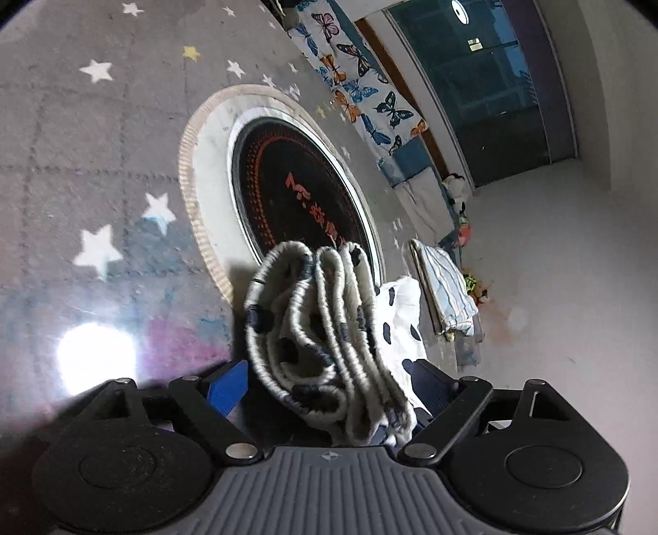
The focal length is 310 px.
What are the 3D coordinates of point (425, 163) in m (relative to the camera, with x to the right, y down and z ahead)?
(0.694, -0.932, 2.068)

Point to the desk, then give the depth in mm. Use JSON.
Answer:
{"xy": [82, 165], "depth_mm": 103}

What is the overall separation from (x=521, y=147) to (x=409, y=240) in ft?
9.956

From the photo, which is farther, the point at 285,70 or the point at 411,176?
the point at 411,176

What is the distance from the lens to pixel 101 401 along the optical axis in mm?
73

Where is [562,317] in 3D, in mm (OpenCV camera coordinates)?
(1661, 206, 1735)

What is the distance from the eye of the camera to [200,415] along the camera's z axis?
0.075m

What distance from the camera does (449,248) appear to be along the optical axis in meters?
2.496

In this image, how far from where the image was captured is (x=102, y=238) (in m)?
0.110

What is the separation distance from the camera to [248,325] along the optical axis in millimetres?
154

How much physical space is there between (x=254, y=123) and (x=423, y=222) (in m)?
2.159

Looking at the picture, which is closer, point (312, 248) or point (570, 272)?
point (312, 248)

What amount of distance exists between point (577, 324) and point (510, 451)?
2.321m

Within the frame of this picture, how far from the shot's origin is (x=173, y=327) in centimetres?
13.5

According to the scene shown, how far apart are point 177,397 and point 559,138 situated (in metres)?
3.710

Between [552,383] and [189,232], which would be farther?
[552,383]

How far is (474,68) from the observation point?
208.0 cm

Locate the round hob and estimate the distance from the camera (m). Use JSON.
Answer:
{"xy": [304, 198], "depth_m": 0.299}

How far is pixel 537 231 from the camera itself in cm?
226.7
